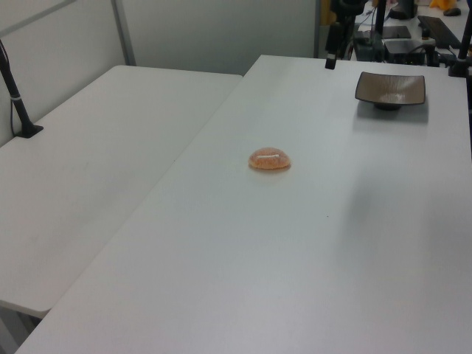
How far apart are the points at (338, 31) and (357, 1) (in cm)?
7.1
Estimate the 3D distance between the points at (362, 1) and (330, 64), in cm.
14.2
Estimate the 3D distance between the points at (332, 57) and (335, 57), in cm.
0.9
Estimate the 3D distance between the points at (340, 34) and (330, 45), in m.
0.042
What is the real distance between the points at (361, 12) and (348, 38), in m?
0.093
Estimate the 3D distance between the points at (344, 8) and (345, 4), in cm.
0.9
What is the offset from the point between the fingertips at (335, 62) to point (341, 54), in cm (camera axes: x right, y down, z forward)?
2.0, -2.5, 2.9
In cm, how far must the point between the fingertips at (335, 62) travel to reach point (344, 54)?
4.5
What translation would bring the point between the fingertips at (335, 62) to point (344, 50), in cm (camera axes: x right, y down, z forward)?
2.6, -3.3, 2.1
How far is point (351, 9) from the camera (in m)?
0.946
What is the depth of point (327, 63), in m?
1.001
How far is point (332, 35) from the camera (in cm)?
95.1
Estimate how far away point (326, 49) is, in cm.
96.9
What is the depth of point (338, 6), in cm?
95.0
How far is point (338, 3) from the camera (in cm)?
94.9
